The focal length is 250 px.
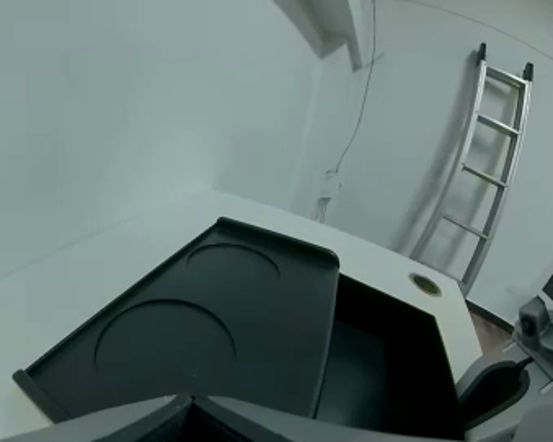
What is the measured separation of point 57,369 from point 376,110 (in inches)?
79.78

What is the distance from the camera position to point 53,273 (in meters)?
0.209

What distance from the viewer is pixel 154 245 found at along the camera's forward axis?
1.066 ft

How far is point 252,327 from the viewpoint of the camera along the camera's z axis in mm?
151

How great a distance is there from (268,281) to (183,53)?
421 millimetres

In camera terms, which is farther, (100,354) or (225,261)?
(225,261)

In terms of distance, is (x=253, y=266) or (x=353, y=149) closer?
(x=253, y=266)

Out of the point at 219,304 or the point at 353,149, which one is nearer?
the point at 219,304

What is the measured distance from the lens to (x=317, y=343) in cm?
15.4

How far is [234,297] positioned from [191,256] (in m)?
0.062

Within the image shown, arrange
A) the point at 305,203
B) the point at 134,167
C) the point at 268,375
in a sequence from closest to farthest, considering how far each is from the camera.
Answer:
1. the point at 268,375
2. the point at 134,167
3. the point at 305,203

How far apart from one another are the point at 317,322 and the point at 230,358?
0.224 feet

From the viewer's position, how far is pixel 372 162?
1.871m

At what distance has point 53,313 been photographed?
0.161 metres

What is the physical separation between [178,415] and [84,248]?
31.1cm

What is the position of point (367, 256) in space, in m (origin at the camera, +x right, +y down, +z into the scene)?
(0.167, 0.060, 0.466)

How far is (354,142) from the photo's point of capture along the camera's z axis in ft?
5.996

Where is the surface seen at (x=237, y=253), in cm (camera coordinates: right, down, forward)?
(-3.5, 3.0, 22.9)

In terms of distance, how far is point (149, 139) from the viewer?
37.5 centimetres

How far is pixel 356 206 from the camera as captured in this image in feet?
6.526

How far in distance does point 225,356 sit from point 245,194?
2.421 feet

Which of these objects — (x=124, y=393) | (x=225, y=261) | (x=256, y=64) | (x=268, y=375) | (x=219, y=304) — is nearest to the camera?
(x=124, y=393)

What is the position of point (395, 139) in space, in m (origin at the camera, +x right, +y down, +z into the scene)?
(0.843, -0.578, 1.809)
